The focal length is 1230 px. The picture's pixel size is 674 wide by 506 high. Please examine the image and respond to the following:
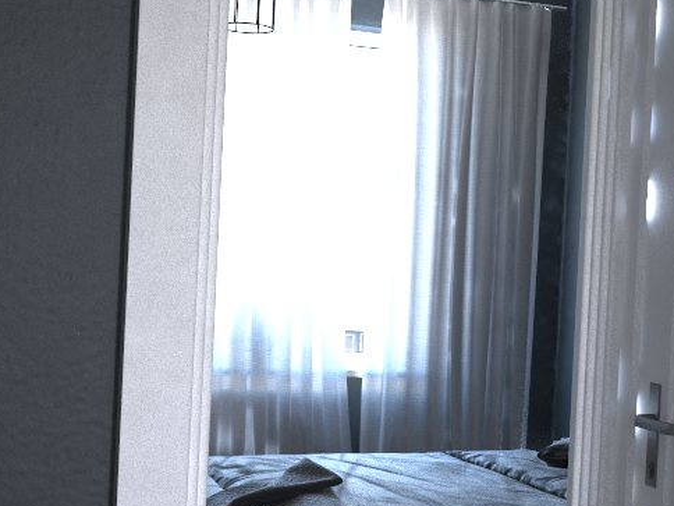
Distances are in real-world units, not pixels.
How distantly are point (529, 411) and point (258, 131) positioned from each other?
2.17m

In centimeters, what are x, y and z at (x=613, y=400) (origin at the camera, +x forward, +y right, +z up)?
(258, 58, -31)

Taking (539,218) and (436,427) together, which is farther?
(539,218)

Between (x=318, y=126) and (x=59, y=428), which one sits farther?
(x=318, y=126)

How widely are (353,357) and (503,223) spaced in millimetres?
1087

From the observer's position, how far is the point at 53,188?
1377 millimetres

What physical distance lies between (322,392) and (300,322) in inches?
14.3

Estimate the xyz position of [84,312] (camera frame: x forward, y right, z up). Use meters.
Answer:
(1.39, -0.28, -0.07)

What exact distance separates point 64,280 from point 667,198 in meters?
1.46

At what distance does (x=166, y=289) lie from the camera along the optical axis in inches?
54.1

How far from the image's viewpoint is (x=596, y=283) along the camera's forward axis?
8.51 feet

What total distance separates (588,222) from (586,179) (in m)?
0.09

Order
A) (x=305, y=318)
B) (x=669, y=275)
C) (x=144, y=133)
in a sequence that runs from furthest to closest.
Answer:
(x=305, y=318) > (x=669, y=275) > (x=144, y=133)

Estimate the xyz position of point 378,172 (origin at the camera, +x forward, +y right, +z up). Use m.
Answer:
(6.27, 0.21, 0.41)

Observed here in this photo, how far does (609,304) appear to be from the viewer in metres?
2.58

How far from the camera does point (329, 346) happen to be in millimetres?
6130

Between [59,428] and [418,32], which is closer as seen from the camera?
[59,428]

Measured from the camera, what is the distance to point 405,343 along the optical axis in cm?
632

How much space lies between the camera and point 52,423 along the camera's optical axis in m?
1.38

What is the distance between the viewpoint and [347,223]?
6.67 m

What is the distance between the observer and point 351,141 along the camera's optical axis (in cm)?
668

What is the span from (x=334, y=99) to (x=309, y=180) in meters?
0.43

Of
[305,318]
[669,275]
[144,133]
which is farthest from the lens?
[305,318]
